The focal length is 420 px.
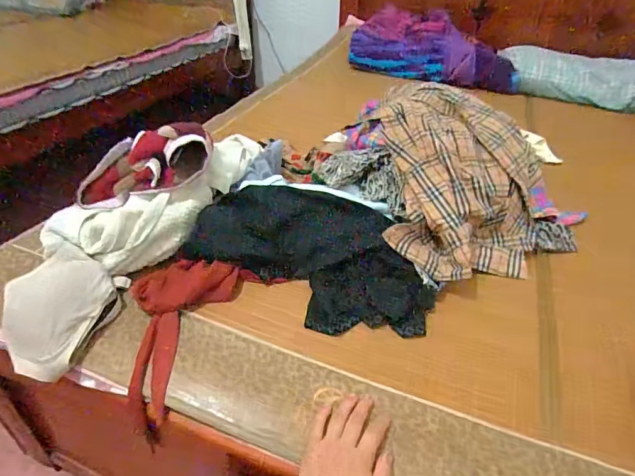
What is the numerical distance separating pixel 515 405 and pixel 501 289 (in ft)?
0.70

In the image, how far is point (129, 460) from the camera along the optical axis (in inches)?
36.37

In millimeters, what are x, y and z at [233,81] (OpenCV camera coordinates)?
(-479, -892, 2410)

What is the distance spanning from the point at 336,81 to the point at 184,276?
1.13m

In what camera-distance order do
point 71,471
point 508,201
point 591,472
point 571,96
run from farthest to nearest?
point 571,96 > point 71,471 > point 508,201 > point 591,472

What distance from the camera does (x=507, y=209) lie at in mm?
776

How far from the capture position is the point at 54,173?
166.6 centimetres

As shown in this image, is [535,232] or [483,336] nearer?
[483,336]

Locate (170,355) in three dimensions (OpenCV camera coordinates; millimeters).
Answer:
(-205, 164, 591)

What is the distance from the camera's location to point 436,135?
2.538 ft

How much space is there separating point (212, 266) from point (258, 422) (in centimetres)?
25.4

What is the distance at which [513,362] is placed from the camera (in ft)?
1.99

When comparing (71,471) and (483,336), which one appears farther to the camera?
(71,471)

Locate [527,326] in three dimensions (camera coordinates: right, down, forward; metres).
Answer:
(0.326, 0.138, 0.657)

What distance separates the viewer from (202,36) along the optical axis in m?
2.16

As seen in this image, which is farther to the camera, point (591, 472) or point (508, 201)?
point (508, 201)

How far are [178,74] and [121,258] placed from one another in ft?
5.36

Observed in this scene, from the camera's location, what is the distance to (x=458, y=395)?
0.58m

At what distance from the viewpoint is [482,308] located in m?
0.69

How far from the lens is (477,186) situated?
74.9 centimetres

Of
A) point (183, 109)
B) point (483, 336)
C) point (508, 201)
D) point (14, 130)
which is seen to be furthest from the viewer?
point (183, 109)

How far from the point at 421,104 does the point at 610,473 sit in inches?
25.66

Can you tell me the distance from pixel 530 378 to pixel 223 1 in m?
2.47
